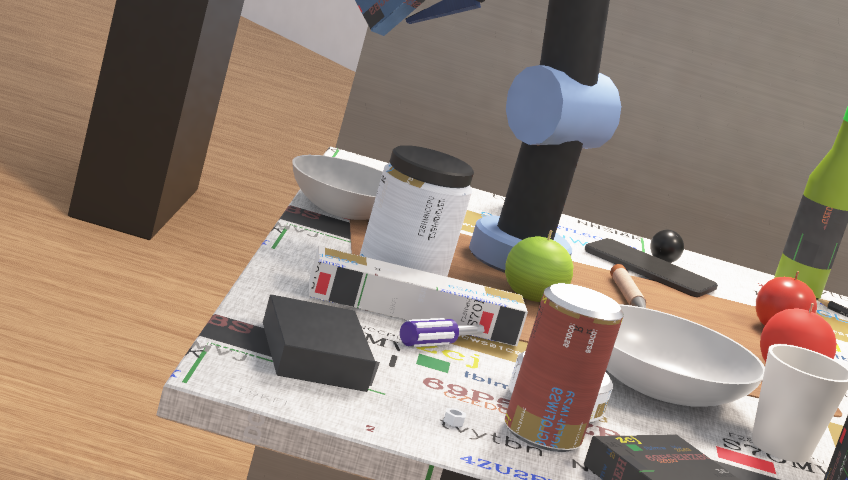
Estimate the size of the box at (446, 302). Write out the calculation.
True size ≈ 20.0 cm
Endpoints: (312, 270), (524, 322)
Size in the image = √((524 − 312)² + (322 − 270)²) = 218 px
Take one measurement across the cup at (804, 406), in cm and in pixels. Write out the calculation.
True size ≈ 6.5 cm
Endpoints: (759, 397), (834, 412)
Size in the image = √((834 − 759)² + (412 − 397)²) = 76 px
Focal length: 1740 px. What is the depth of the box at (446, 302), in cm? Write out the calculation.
Depth = focal length × true size ÷ size in the image = 1740 × 20.0 ÷ 218 = 159.6 cm
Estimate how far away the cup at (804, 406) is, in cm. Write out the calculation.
Depth = focal length × true size ÷ size in the image = 1740 × 6.5 ÷ 76 = 148.8 cm
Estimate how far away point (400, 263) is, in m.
1.641
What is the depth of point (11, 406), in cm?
263.9
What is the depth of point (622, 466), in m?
1.345
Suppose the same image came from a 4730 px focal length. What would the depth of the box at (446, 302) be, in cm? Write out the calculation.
Depth = focal length × true size ÷ size in the image = 4730 × 20.0 ÷ 218 = 433.9 cm
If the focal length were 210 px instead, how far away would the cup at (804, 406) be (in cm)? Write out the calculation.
Depth = focal length × true size ÷ size in the image = 210 × 6.5 ÷ 76 = 18.0 cm
